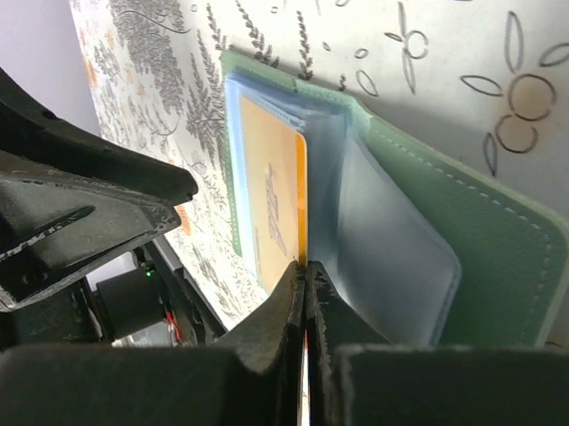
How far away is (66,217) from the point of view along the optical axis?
188mm

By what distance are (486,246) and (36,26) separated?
63.2 cm

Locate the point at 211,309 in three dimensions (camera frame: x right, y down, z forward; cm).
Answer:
(-6.1, 8.1, 36.6)

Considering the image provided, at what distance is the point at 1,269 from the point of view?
0.612ft

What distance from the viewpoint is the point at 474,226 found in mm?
96

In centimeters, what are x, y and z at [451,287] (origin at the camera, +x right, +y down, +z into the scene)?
(4.1, 1.8, 10.4)

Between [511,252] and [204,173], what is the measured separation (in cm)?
20.1

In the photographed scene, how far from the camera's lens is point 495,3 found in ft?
0.269

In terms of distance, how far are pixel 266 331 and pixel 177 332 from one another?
1.328ft

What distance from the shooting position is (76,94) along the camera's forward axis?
62.1 centimetres

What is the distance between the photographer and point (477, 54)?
0.088m

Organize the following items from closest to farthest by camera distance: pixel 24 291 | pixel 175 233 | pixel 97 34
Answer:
pixel 24 291 → pixel 175 233 → pixel 97 34

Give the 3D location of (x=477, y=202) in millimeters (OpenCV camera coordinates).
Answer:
(43, -2, 94)

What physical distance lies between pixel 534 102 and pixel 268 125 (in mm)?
82

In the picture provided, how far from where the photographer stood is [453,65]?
0.094 m

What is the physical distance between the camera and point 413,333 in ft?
0.391

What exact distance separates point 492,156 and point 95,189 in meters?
0.153

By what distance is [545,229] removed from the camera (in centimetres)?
8.3

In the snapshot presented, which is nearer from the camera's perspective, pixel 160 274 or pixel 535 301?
pixel 535 301

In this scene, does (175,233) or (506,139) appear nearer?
(506,139)

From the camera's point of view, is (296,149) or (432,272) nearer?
(432,272)

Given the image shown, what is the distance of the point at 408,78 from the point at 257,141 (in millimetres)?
62

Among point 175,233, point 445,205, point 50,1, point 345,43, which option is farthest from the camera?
point 50,1
